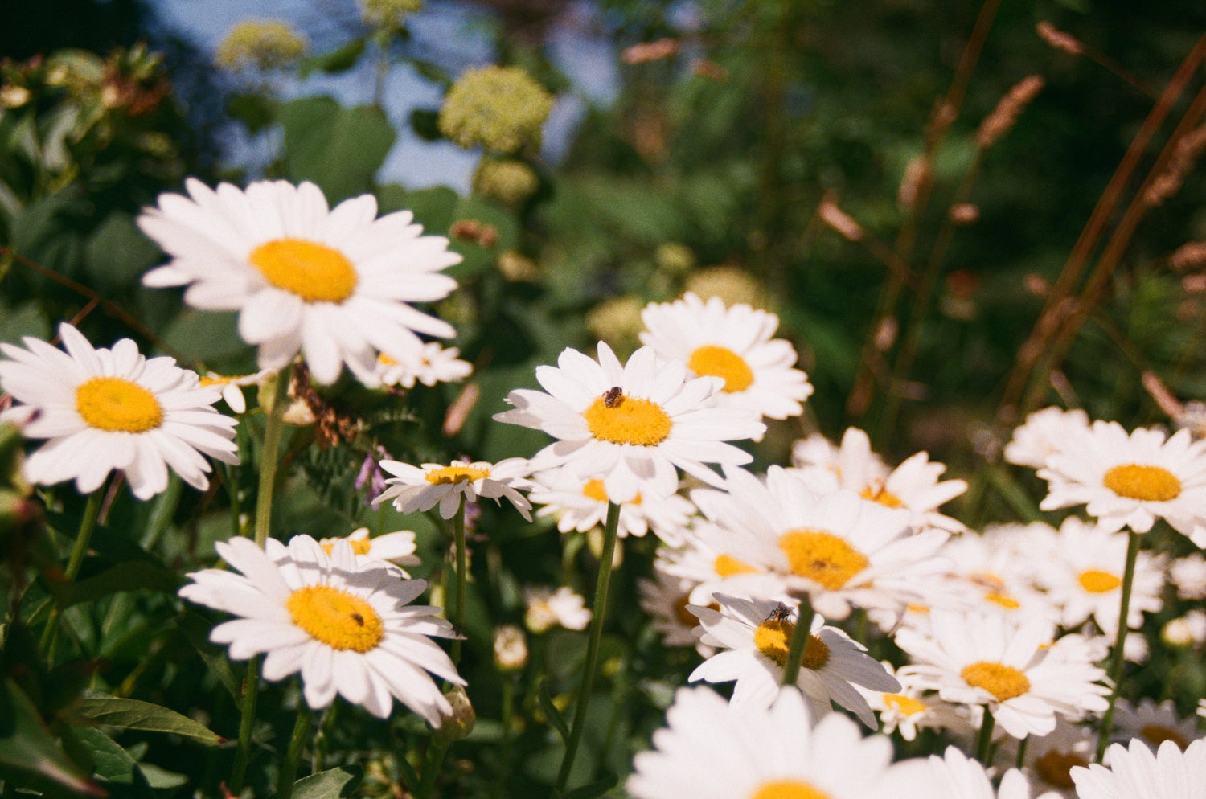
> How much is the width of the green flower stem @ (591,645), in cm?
0.3 centimeters.
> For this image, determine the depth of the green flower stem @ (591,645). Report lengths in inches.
11.5 inches.
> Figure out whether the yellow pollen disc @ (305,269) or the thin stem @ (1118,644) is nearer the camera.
The yellow pollen disc.
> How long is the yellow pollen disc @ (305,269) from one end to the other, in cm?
2.5 centimeters.
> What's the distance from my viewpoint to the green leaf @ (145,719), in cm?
26.8 centimeters.
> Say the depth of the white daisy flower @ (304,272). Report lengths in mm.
237 millimeters.
